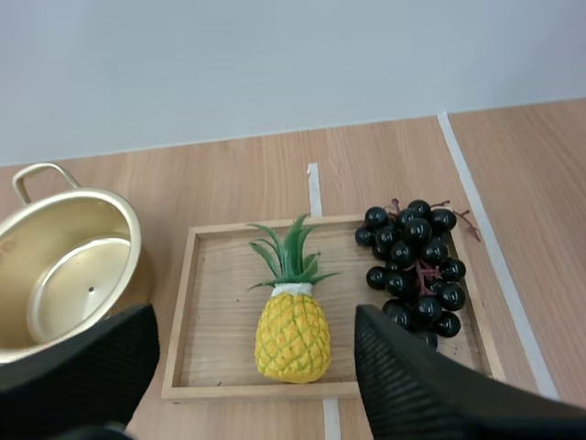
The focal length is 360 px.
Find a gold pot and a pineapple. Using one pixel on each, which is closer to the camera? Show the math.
Gold pot: at (70, 247), depth: about 37.8 cm
Pineapple: at (291, 347), depth: about 24.4 cm
Compare the depths: 24.4 < 37.8
Answer: pineapple
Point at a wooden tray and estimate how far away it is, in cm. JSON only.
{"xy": [211, 359], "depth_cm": 30.3}
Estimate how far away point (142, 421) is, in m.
0.29
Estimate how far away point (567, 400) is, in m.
0.26
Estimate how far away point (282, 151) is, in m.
0.43
